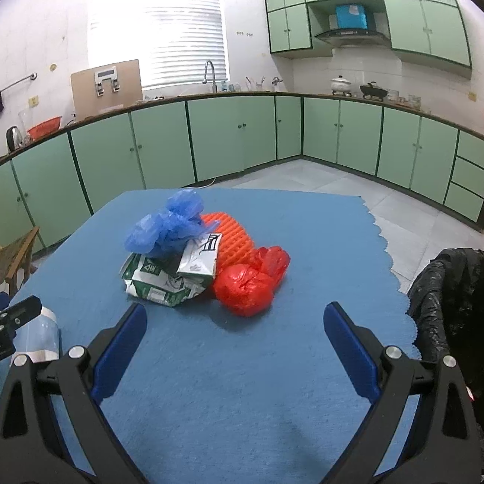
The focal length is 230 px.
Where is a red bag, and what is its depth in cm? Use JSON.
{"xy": [246, 288], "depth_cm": 19.9}
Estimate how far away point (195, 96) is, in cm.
140.7
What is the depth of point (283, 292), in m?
0.239
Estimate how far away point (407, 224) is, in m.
1.199
